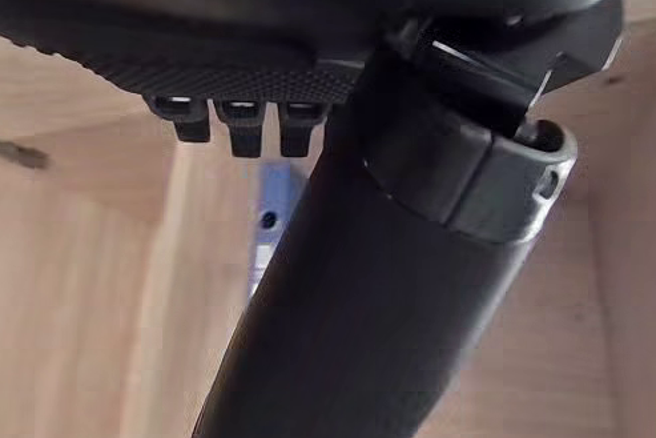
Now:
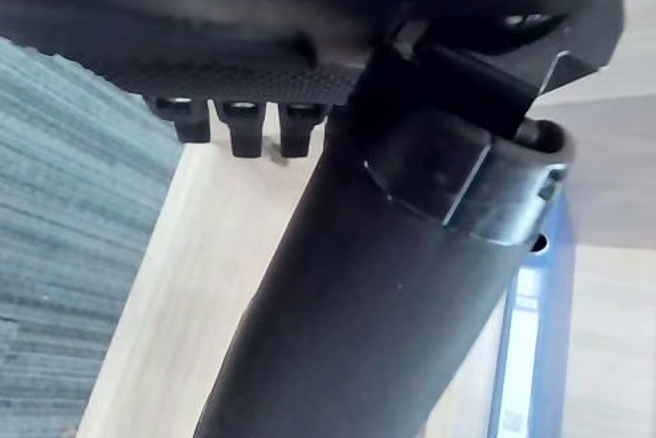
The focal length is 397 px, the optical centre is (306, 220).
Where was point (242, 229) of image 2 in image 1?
[31, 243]
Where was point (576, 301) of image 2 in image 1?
hidden
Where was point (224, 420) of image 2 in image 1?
on the gripper
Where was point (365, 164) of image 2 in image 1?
on the gripper
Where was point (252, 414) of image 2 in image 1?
on the gripper
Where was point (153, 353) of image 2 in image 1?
out of view
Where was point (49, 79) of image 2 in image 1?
out of view
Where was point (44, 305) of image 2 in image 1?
out of view
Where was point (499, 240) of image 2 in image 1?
on the gripper
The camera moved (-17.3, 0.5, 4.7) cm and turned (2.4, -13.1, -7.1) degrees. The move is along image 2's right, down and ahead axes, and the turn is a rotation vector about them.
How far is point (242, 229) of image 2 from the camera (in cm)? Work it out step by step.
Match in image 1: (31, 243)
Lens distortion: small
Corrected for the turn = (31, 243) rotated by (-2.4, 13.1, 7.1) degrees = (147, 231)
Parallax in x = 147 - 242 = -95 px
Pixels from centre = 147 - 306 = -159 px
Depth = (focal length × move right - pixels from centre × move ahead) / parallax = (397 × (-17.3) - (-159) × 4.7) / (-95) = (-6868.1 - (-747.3)) / (-95) = -6120.8 / (-95) = 64.4 cm
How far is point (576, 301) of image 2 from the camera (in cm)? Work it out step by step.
Match in image 1: hidden, so can't triangulate
Depth by eye ≈ 55.9 cm
